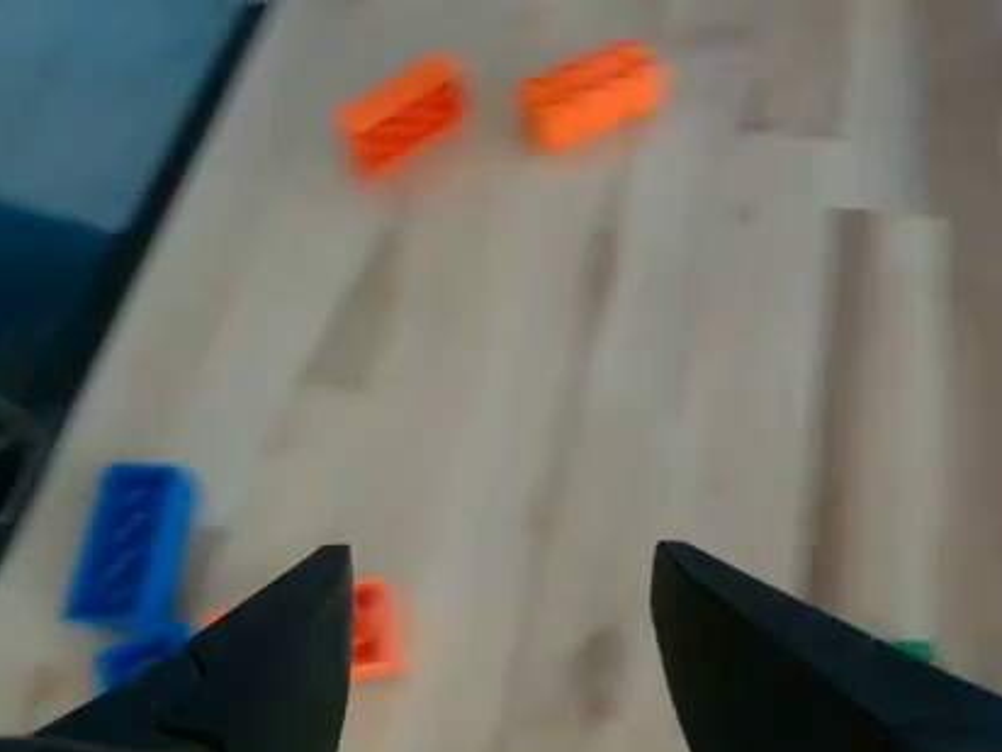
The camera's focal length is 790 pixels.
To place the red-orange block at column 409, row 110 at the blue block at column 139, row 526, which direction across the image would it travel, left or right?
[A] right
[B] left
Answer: [B] left
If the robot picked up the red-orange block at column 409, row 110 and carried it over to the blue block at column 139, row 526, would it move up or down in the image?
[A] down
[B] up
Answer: [A] down
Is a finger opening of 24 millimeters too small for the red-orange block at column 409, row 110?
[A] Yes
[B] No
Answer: [A] Yes
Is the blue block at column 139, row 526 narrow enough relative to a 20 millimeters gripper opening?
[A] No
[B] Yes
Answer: [A] No
